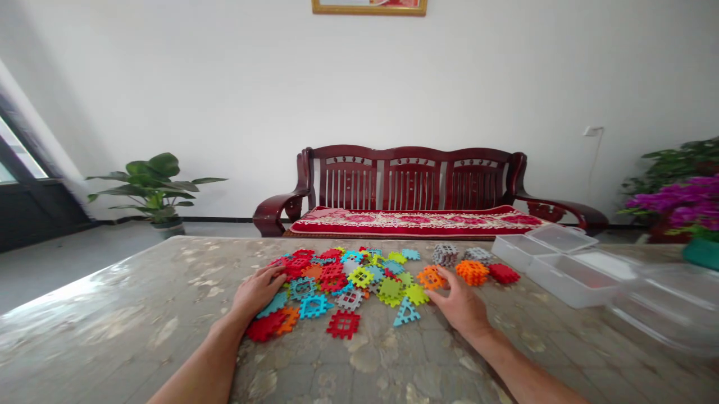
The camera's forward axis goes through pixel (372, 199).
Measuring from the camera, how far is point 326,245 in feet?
2.005

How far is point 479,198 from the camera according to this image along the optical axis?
143.7 cm

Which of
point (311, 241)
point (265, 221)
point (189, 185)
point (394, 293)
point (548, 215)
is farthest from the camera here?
point (189, 185)

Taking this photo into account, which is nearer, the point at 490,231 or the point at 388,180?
the point at 490,231

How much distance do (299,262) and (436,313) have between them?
357 mm

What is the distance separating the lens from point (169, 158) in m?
1.219

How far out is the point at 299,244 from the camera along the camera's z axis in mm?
614

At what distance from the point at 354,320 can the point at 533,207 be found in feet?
4.952

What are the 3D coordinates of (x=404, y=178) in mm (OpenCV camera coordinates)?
(250, -226, 1404)

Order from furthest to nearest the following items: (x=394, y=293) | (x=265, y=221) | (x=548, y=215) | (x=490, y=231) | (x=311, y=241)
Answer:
1. (x=548, y=215)
2. (x=490, y=231)
3. (x=265, y=221)
4. (x=311, y=241)
5. (x=394, y=293)

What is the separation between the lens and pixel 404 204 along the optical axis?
1426 millimetres

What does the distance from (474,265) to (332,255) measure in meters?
0.387

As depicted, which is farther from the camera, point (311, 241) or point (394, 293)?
point (311, 241)

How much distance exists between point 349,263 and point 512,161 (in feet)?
5.210

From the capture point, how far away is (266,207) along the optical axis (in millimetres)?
924

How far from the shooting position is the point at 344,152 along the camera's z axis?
1.332 metres

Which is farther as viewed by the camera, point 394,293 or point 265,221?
point 265,221

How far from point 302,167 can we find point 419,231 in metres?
1.020

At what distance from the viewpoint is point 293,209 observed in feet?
3.811

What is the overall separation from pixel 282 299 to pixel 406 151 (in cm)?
133.4

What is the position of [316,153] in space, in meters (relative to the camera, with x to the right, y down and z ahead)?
(-0.442, -0.479, 1.378)

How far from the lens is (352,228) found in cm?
96.1

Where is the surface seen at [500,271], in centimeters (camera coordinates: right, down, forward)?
(32.9, 24.8, 45.8)
